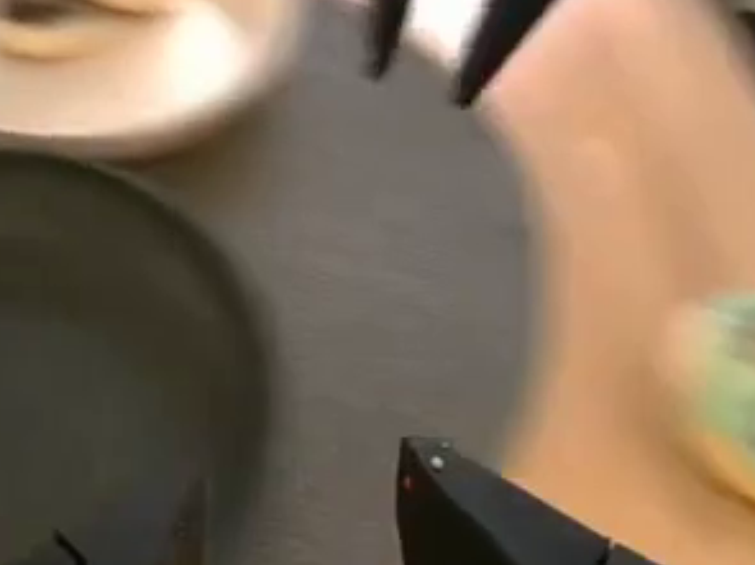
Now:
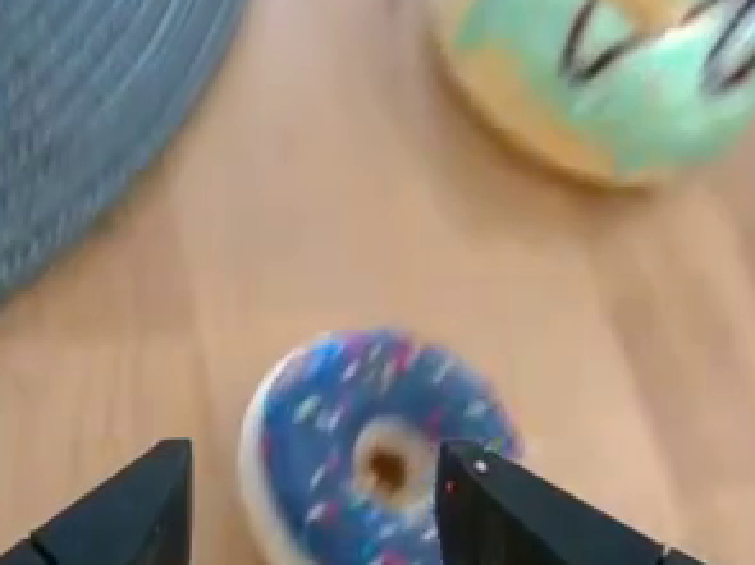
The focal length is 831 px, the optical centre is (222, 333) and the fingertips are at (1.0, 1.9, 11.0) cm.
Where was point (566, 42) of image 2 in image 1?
[753, 417]
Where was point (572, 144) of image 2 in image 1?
out of view
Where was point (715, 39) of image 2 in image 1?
out of view
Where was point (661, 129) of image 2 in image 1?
out of view
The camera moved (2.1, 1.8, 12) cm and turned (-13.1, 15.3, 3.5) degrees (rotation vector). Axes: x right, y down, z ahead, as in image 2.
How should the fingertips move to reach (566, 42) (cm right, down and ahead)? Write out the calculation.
In image 1: (753, 417)
Lens distortion: small
Without the rotation = (753, 417) rotated by (13.1, -15.3, -3.5) degrees = (481, 204)
Disparity in y = 204 − 42 = 162 px
Pixels from centre = 204 − 333 = -129 px
Depth = (focal length × move down − pixels from centre × move ahead) ÷ disparity = (831 × 1.8 − (-129) × 12) ÷ 162 = (1495.8 − (-1548)) ÷ 162 = 3043.8 ÷ 162 = 18.8 cm
Right of the camera ≈ 7.9 cm
Down from the camera ≈ -6.7 cm
Offset = (right, down, depth) − fingertips = (7.9, -6.7, 18.8) − (1.0, 1.9, 11.0) = (6.9, -8.6, 7.8) cm
Between the fingers? no
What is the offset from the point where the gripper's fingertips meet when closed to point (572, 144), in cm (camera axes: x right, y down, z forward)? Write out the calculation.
In image 1: out of view, so can't triangulate
Estimated depth ≈ 18.3 cm
Right of the camera = (x − centre x) × depth ÷ focal length = (572 − 222) × 18.3 ÷ 831 = 7.7 cm
Down from the camera = (y − centre y) × depth ÷ focal length = (144 − 333) × 18.3 ÷ 831 = -4.2 cm
Offset = (right, down, depth) − fingertips = (7.7, -4.2, 18.3) − (1.0, 1.9, 11.0) = (6.7, -6.1, 7.3) cm
Between the fingers? no
